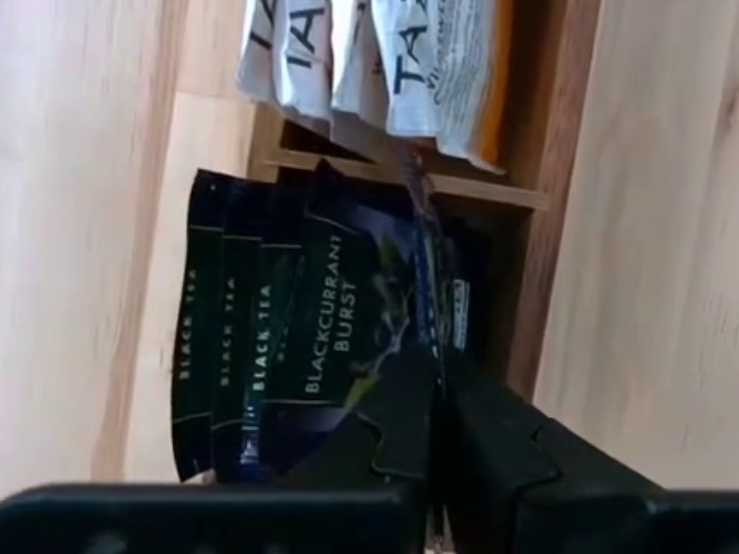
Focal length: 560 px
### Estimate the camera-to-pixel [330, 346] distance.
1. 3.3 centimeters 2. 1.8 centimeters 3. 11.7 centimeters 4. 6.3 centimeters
3

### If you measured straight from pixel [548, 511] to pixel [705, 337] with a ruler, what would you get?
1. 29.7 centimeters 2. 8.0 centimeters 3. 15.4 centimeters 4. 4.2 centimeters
3

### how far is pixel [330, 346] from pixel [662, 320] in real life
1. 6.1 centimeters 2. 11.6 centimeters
2

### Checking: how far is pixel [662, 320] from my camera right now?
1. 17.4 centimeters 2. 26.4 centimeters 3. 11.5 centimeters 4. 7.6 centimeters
1

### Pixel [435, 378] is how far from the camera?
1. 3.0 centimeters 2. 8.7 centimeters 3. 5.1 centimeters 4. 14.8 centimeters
2

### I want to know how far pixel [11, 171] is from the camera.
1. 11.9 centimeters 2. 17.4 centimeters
2

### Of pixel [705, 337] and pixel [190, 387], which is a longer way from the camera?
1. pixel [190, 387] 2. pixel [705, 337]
2

